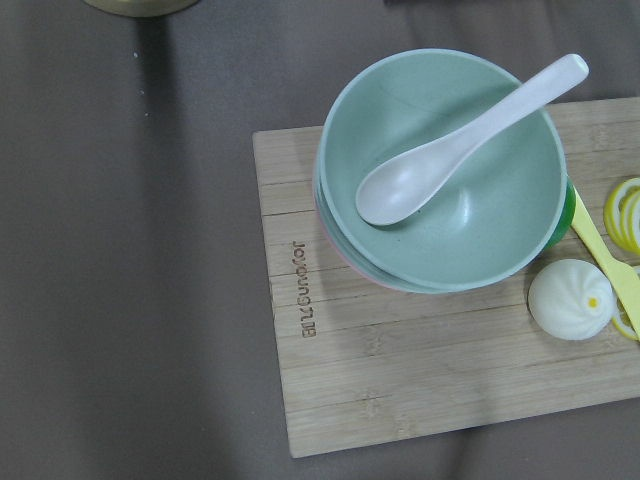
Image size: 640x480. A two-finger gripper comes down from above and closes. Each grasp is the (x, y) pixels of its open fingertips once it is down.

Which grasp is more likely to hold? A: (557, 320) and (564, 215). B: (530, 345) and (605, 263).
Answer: B

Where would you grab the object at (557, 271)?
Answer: [[559, 351], [564, 246]]

